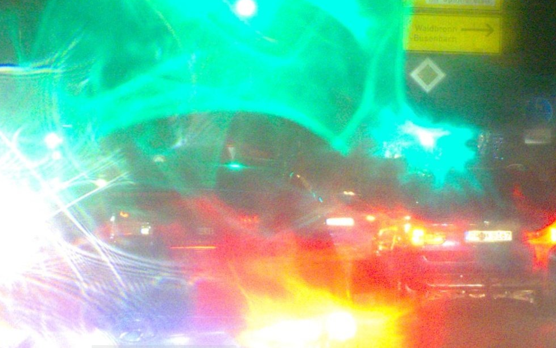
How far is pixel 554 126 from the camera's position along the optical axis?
130 feet

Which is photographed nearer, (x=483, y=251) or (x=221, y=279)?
(x=221, y=279)

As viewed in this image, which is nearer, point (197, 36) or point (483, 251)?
point (197, 36)

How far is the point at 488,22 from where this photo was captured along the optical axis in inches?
1709

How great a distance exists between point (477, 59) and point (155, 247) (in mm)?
37707

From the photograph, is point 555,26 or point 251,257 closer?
point 251,257

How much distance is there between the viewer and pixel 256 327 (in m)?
6.15

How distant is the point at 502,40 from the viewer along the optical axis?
142 ft

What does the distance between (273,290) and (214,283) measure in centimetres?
19

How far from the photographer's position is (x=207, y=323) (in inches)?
242

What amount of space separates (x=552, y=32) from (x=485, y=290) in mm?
19112

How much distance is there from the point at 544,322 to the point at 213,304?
15.3 m

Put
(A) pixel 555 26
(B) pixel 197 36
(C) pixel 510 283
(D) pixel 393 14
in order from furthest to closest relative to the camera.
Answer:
(D) pixel 393 14
(A) pixel 555 26
(C) pixel 510 283
(B) pixel 197 36

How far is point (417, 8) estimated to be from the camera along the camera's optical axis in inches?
1707

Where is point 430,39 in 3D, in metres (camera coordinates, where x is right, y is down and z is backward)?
(3.38, -2.95, -43.36)

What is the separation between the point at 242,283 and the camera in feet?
20.3

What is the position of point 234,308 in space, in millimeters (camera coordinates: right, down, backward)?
(-137, 419, -6130)

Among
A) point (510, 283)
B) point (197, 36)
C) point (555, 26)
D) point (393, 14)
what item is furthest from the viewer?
point (393, 14)

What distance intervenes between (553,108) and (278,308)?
111 ft

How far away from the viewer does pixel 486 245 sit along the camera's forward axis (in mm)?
21047

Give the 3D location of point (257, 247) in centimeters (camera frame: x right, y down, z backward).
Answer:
(-6, 23, -614)

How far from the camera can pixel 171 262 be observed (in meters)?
6.16

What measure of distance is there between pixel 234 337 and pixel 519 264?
599 inches
